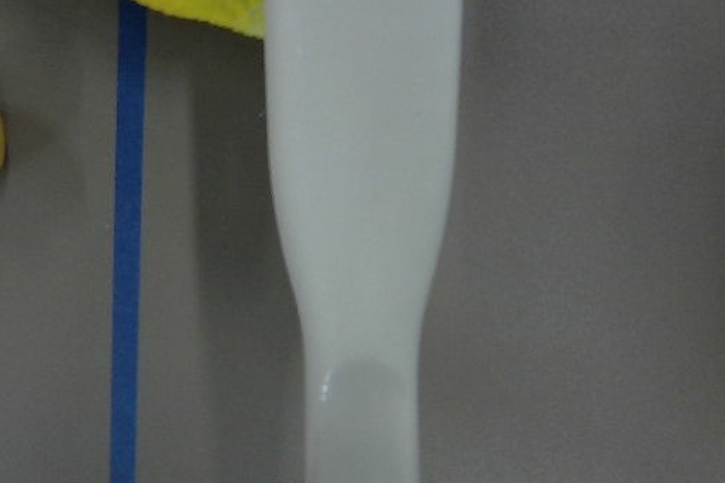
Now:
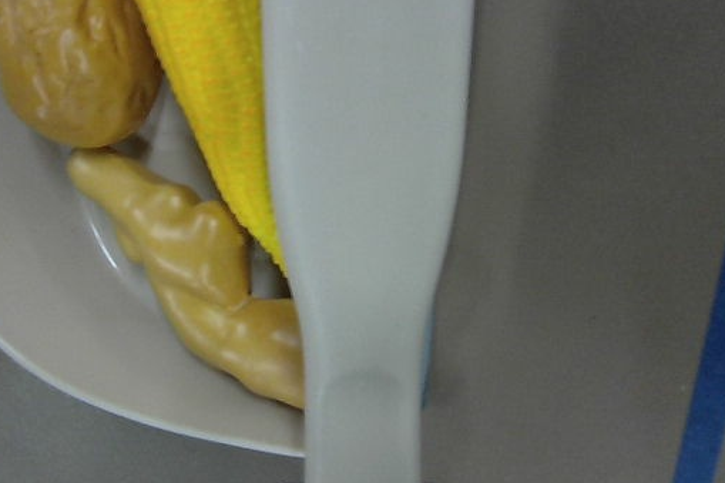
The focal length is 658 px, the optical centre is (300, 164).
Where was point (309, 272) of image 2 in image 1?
moved
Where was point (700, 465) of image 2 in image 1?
[124, 286]
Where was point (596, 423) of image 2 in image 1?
[48, 271]
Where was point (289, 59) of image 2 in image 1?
moved
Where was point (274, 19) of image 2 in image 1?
moved
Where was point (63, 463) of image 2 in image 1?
out of view
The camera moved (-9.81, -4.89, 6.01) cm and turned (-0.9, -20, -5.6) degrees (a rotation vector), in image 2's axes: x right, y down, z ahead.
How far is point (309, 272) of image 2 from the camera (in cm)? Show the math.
Same point in image 1: it moved, so can't triangulate
Depth by eye ~ 11.0 cm
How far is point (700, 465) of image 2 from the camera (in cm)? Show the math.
Same point in image 1: (124, 286)
Lens distortion: small
With the camera's turn undone = (124, 286) rotated by (0.9, 20, 5.6) degrees = (348, 265)
Shift in x = 348 - 700 = -352 px
Pixels from centre = 348 - 300 = 48 px
Depth = (focal length * move right - pixels from centre * move ahead) / shift = (658 * (-9.81) - 48 * 6.01) / (-352) = (-6454.98 - 288.48) / (-352) = -6743.46 / (-352) = 19.2 cm
